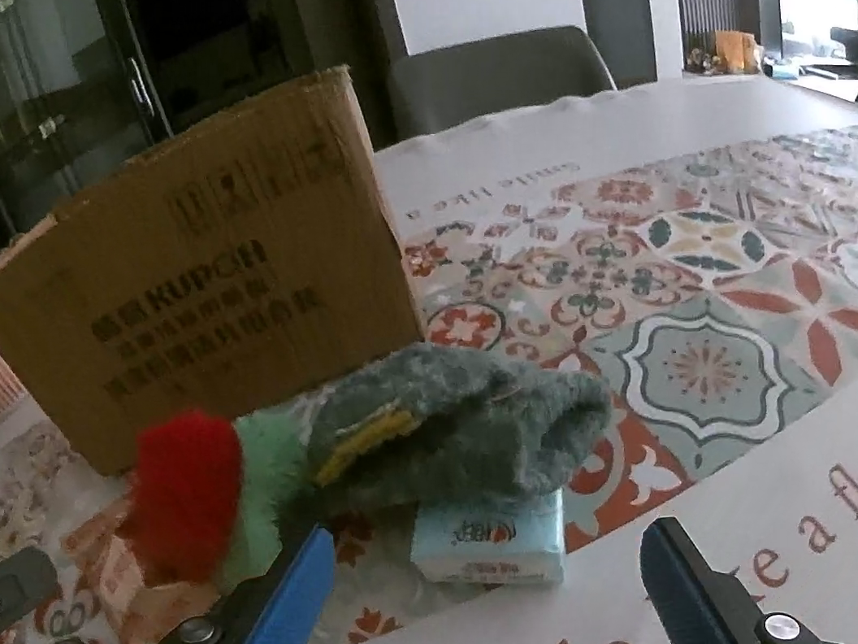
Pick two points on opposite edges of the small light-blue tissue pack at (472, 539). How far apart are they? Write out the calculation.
Physical size: about 5.3 cm
Opposite edges: (410, 542), (563, 537)
Size in the image = sqrt((563 - 410)^2 + (542 - 537)^2) = 153 px
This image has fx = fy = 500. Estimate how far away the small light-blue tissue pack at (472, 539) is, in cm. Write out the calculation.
Distance from the camera = focal length * physical size / size in the image = 500 * 5.3 / 153 = 17.3 cm
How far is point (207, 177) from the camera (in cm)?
18.1
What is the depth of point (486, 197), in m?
0.42
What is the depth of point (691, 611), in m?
0.08
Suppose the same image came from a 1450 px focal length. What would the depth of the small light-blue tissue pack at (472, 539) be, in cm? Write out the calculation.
Distance from the camera = focal length * physical size / size in the image = 1450 * 5.3 / 153 = 50.2 cm
